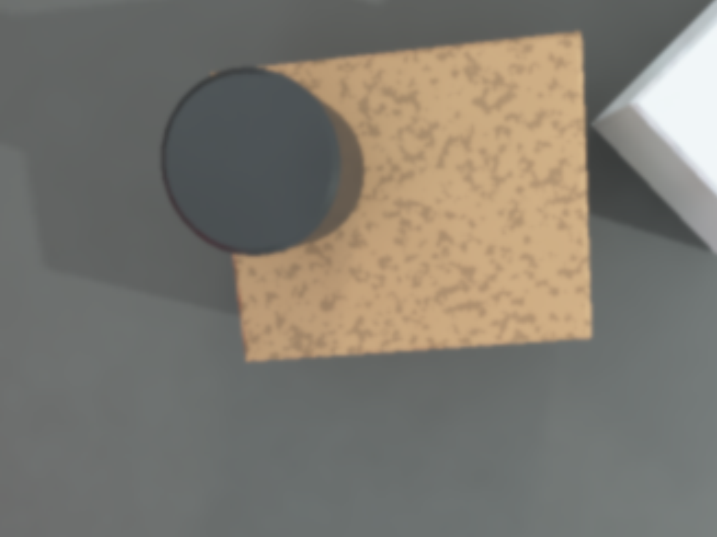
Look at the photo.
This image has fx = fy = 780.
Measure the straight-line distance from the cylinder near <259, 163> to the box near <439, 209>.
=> approx. 4.1 cm
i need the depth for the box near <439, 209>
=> approx. 14.2 cm
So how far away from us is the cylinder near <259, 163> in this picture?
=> approx. 11.3 cm
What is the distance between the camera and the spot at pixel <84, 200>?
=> approx. 19.3 cm
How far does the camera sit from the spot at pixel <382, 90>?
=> approx. 14.2 cm
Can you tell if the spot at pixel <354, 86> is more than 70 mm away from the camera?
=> yes
